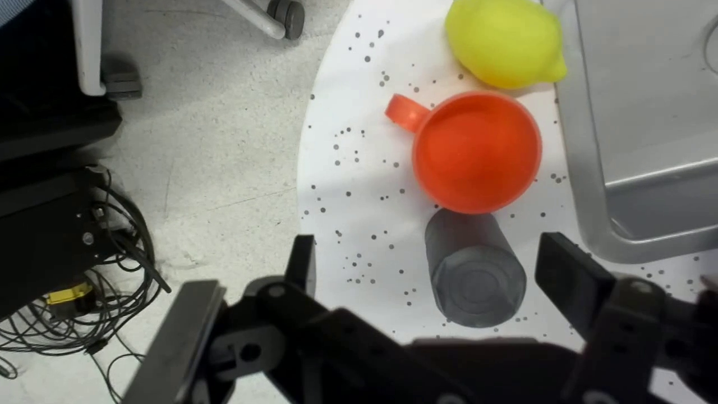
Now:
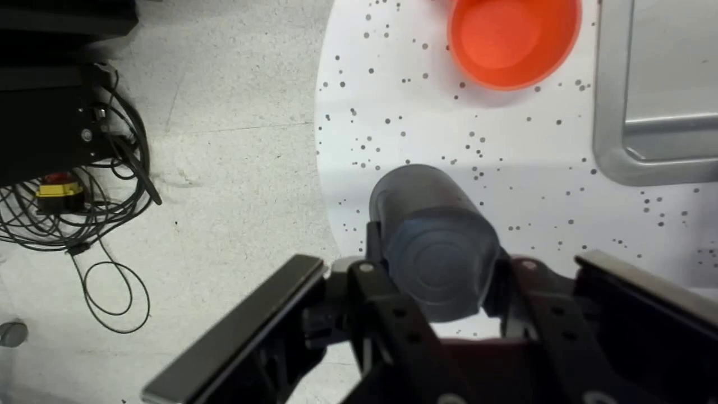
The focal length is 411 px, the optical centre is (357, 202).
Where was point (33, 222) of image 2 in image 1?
[49, 328]
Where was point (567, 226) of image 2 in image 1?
hidden
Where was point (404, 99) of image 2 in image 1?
[384, 213]
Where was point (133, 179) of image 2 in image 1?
[140, 270]
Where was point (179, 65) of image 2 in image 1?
[167, 154]
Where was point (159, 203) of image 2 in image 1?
[168, 290]
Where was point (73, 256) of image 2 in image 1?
[92, 354]
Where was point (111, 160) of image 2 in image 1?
[115, 256]
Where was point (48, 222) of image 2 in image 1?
[63, 325]
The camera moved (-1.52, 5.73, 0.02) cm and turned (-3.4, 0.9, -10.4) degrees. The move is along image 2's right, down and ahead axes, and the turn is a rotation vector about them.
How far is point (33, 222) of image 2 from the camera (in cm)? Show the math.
Match in image 1: (49, 328)
Lens distortion: small
With the camera's turn undone = (49, 328) rotated by (3.4, -0.9, 10.4) degrees = (27, 245)
Disparity in y = 245 - 222 = 23 px
Pixels from centre = 245 - 202 = 43 px
Depth = (focal length × move down - pixels from centre × move ahead) / disparity = (411 × 5.73 - 43 × 0.02) / 23 = (2355.03 - 0.86) / 23 = 2354.17 / 23 = 102.4 cm
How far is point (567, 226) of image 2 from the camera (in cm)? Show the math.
Match in image 1: hidden, so can't triangulate
Depth ≈ 25.4 cm
